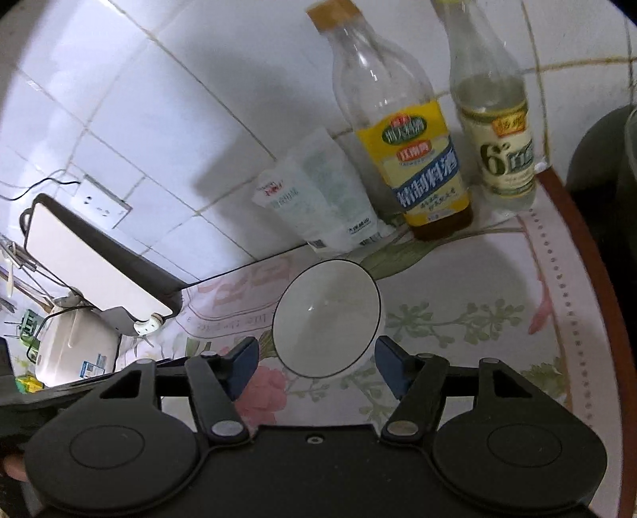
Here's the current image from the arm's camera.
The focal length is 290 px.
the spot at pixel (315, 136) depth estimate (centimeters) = 27
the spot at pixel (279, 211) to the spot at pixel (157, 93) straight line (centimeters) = 19
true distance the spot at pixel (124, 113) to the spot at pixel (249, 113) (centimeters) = 15
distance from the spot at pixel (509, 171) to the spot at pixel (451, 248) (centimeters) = 11
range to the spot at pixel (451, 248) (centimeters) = 30
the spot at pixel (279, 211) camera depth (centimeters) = 32
